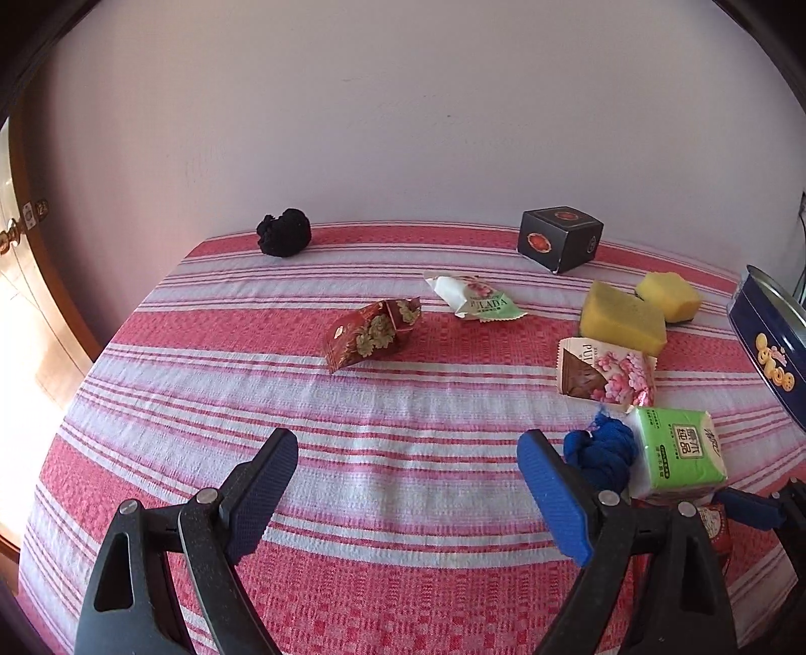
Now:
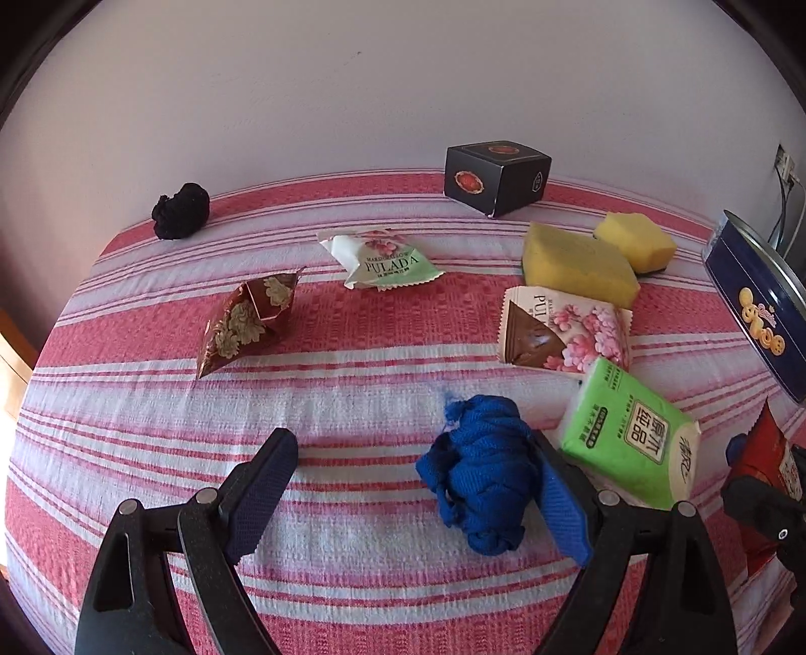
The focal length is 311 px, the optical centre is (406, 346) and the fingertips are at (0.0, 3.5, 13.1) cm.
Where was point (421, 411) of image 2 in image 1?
[512, 410]
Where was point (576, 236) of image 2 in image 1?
[622, 294]
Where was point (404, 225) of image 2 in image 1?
[488, 274]
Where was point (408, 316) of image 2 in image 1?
[499, 343]
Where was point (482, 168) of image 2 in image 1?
[551, 232]
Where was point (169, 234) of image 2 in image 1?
[274, 250]
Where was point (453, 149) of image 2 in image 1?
[527, 213]
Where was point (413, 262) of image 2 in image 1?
[503, 303]
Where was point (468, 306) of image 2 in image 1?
[542, 340]
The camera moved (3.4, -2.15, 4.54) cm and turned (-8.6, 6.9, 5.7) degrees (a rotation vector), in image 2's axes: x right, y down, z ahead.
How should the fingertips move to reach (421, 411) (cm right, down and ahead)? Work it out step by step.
In image 1: (512, 410)
Lens distortion: small
Corrected for the turn = (512, 410) rotated by (8.6, -6.9, -5.7) degrees = (473, 353)
Shift in y = 353 - 411 = -58 px
Pixels from centre = 353 - 346 = 7 px
Depth = (focal length × move down - pixels from centre × move ahead) / shift = (311 × (-2.15) - 7 × 4.54) / (-58) = (-668.65 - 31.78) / (-58) = -700.43 / (-58) = 12.1 cm
Right of the camera = (x - centre x) × depth / focal length = (421 - 406) × 12.1 / 311 = 0.6 cm
Down from the camera = (y - centre y) × depth / focal length = (411 - 346) × 12.1 / 311 = 2.5 cm
From the fingertips = (right, down, depth) - fingertips = (0.6, 2.5, 12.1) - (0.0, 3.5, 13.1) = (0.6, -1.0, -1.0) cm
Between the fingers? maybe
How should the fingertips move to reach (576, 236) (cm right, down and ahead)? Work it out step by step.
In image 1: (622, 294)
Lens distortion: too large to triangulate
Depth ≈ 16.0 cm
Right of the camera ≈ 10.4 cm
Down from the camera ≈ -6.7 cm
From the fingertips = (right, down, depth) - fingertips = (10.4, -6.7, 16.0) - (0.0, 3.5, 13.1) = (10.4, -10.2, 2.9) cm
Between the fingers? no
